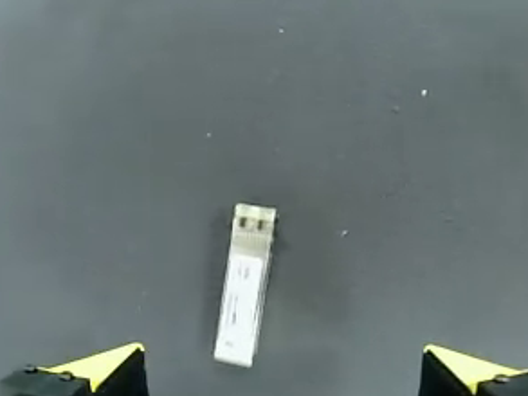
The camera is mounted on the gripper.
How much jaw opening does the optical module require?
1.5cm

